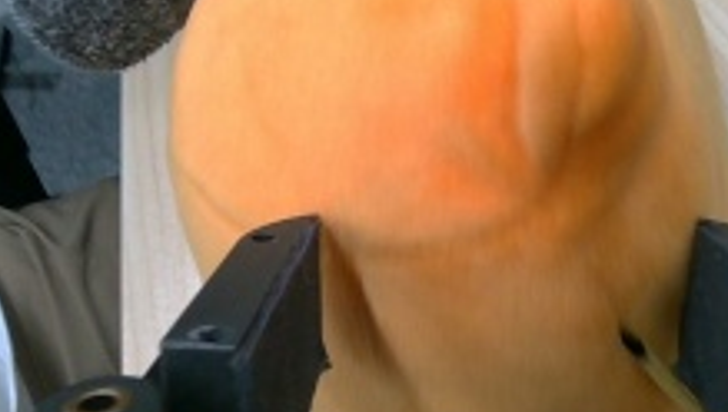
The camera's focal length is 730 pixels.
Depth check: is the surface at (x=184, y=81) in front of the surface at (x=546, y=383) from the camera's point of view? no
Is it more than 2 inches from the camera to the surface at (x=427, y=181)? yes
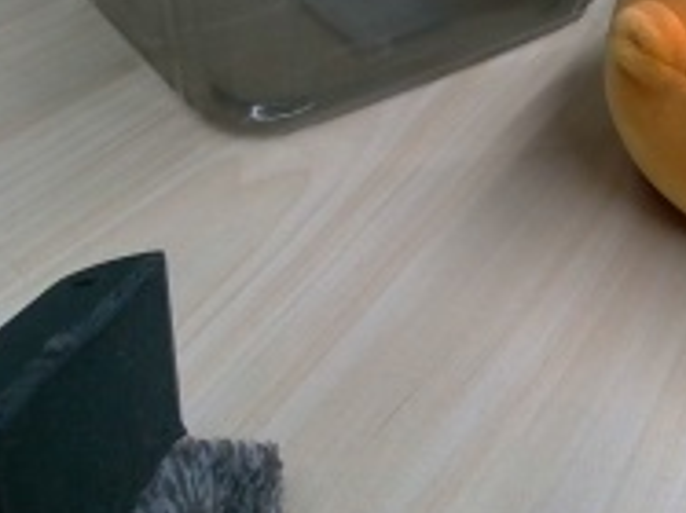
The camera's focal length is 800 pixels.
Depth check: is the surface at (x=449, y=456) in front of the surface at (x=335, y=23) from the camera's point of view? yes
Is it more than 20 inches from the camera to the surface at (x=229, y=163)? no
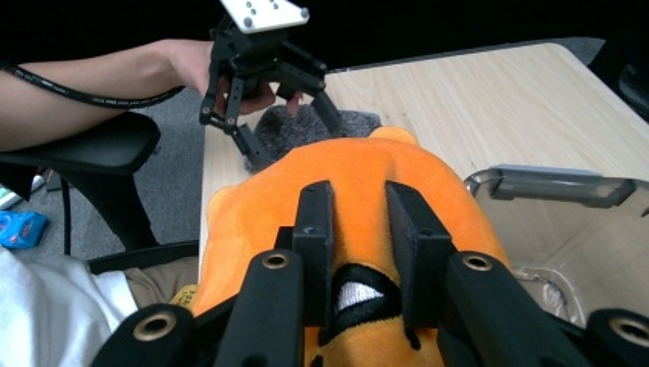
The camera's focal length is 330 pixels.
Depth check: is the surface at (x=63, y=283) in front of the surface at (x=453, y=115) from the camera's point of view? yes
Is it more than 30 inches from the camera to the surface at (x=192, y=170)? yes
